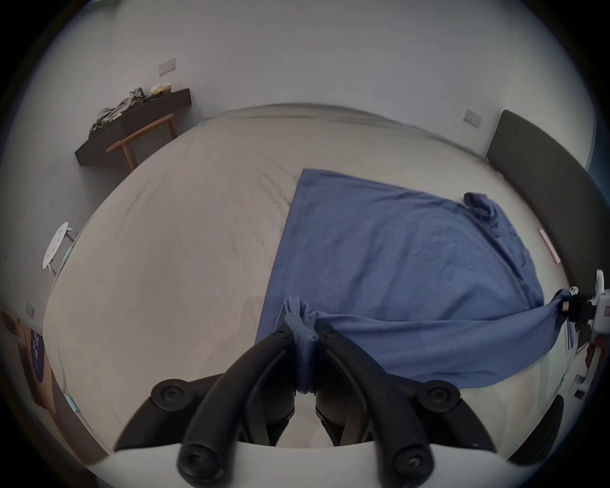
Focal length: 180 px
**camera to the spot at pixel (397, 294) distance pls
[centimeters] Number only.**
19.3

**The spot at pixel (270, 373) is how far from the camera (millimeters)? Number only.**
61

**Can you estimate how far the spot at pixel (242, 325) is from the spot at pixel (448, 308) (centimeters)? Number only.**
25.3

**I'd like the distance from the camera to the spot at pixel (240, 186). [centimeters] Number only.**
32.2

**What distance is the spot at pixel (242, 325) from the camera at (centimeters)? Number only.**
17.0

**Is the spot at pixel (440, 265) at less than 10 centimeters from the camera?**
no

